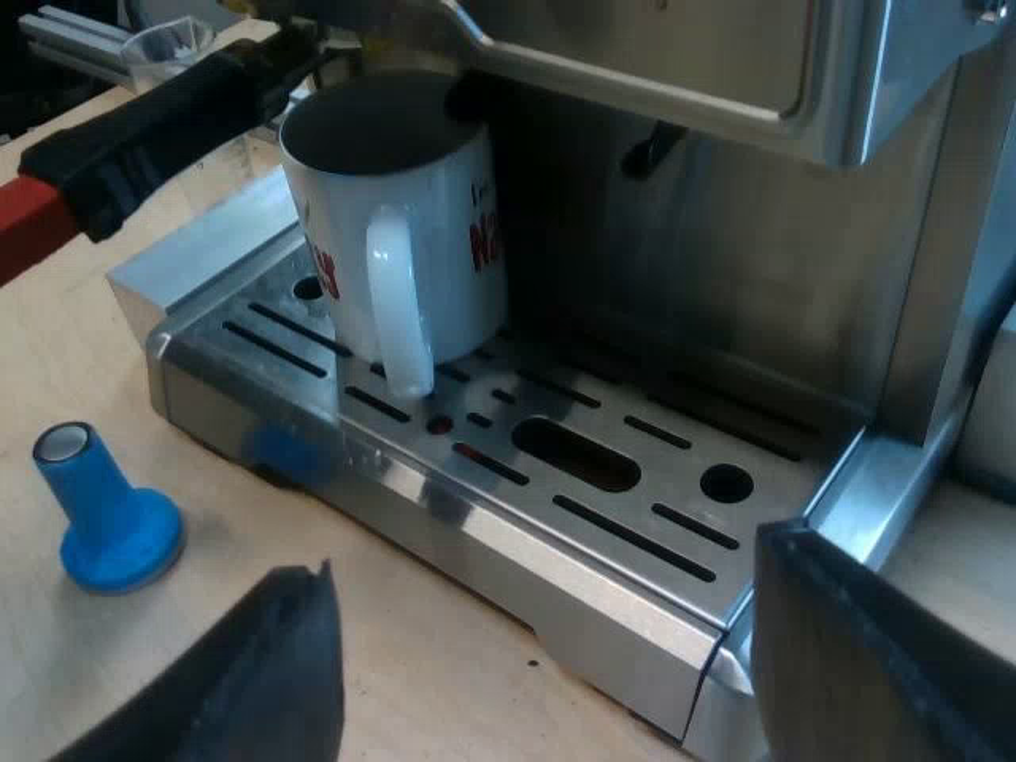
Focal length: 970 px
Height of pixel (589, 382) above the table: 5.7 cm
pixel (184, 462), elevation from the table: 0.0 cm
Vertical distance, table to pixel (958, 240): 13.8 cm
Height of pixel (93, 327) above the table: 0.0 cm
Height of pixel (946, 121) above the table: 17.6 cm
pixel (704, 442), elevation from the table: 5.8 cm
